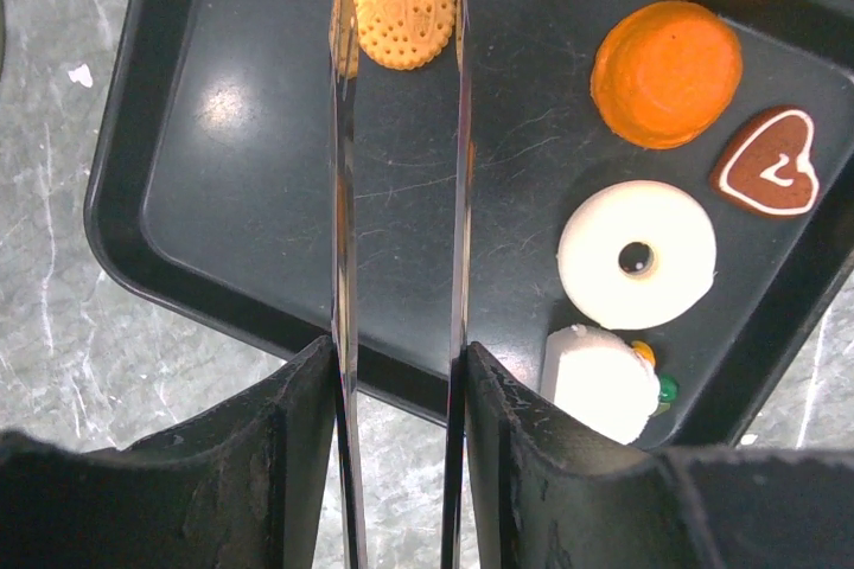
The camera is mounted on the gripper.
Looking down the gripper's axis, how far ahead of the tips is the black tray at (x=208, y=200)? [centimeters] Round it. 12cm.
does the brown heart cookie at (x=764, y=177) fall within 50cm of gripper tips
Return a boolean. True
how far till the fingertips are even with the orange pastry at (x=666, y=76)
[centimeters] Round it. 12cm.
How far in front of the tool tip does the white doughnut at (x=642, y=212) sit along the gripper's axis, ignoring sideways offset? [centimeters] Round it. 9cm.
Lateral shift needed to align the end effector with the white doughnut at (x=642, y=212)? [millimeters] Right: 102mm.
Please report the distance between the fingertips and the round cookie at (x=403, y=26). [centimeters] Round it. 16cm.
